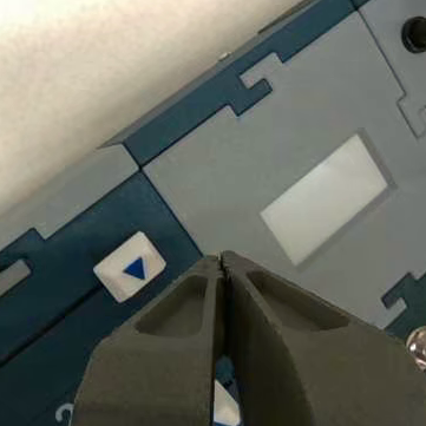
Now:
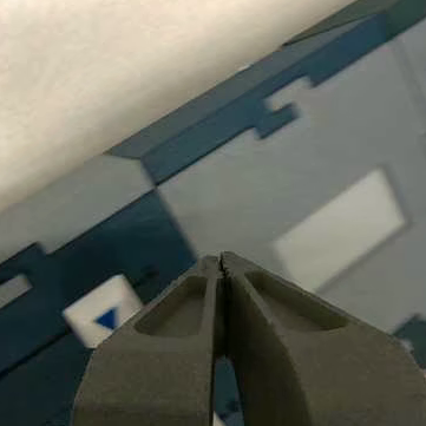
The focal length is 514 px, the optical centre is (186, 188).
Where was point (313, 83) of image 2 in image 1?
[283, 58]
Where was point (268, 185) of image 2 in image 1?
[249, 159]
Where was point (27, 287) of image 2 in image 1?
[28, 271]
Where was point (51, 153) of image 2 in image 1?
[46, 155]
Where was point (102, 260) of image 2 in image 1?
[99, 237]
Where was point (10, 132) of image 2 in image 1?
[5, 138]
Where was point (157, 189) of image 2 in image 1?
[142, 170]
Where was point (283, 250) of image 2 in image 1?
[271, 221]
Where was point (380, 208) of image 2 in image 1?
[362, 173]
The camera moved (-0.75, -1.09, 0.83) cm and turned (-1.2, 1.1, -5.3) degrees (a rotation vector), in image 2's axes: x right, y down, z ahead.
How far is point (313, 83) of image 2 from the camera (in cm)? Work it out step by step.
Same point in image 1: (283, 58)
Lens distortion: small
Corrected for the turn = (283, 58) rotated by (1.2, -1.1, 5.3) degrees = (285, 56)
Shift in x = 285 - 313 = -28 px
Pixels from centre = 285 - 186 = 99 px
Depth = (focal length · move right - pixels from centre · move ahead) / shift = (514 · (-0.75) - 99 · 0.83) / (-28) = (-385.5 - 82.17) / (-28) = -467.67 / (-28) = 16.7 cm
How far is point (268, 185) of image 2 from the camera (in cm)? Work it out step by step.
Same point in image 1: (249, 159)
Lens distortion: small
Corrected for the turn = (249, 159) rotated by (1.2, -1.1, 5.3) degrees = (242, 154)
Shift in y = 154 - 185 = -31 px
Pixels from centre = 154 - 188 = -34 px
Depth = (focal length · move down - pixels from centre · move ahead) / shift = (514 · (-1.09) - (-34) · 0.83) / (-31) = (-560.26 - (-28.22)) / (-31) = -532.04 / (-31) = 17.2 cm
